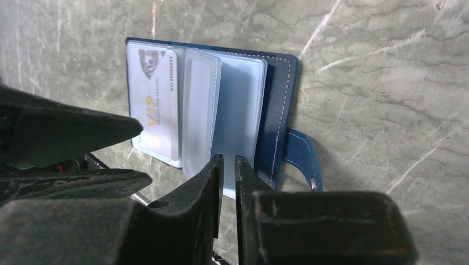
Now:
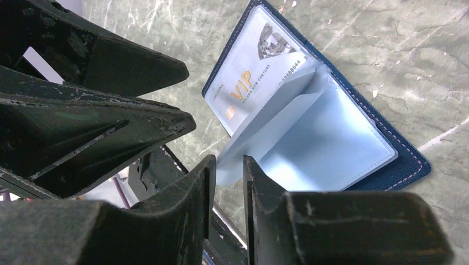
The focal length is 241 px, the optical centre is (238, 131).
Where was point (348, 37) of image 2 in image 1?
[205, 18]
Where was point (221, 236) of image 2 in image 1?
hidden
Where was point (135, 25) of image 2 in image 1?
[45, 49]
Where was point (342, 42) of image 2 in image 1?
[202, 23]
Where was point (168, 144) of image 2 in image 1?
[100, 158]
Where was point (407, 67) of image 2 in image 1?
[248, 33]
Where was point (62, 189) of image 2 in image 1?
moved
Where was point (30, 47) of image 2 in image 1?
out of view
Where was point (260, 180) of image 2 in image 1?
on the gripper
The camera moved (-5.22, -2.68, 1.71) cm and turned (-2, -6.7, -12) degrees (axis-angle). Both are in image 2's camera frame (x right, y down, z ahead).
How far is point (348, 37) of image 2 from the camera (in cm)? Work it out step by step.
Same point in image 1: (205, 18)
Lens distortion: small
Corrected for the turn = (205, 18) rotated by (2, 6.7, 12) degrees = (258, 6)
Shift in x = 258 - 348 = -90 px
Pixels from centre = 258 - 238 = 20 px
Depth = (focal length * move right - pixels from centre * move ahead) / shift = (241 * (-5.22) - 20 * 1.71) / (-90) = (-1258.02 - 34.2) / (-90) = -1292.22 / (-90) = 14.4 cm
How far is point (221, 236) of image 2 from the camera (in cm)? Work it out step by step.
Same point in image 1: hidden, so can't triangulate
Depth ~ 24.8 cm
